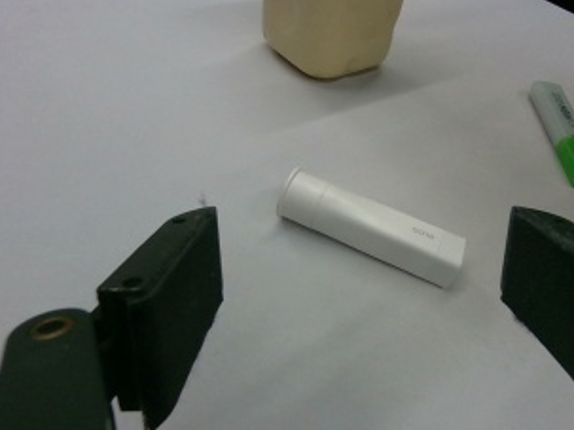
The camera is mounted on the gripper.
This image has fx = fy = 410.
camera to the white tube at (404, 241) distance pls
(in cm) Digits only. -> 18.8
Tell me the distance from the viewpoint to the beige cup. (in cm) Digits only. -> 26.5
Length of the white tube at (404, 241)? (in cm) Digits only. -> 8.8
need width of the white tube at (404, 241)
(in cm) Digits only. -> 2.3
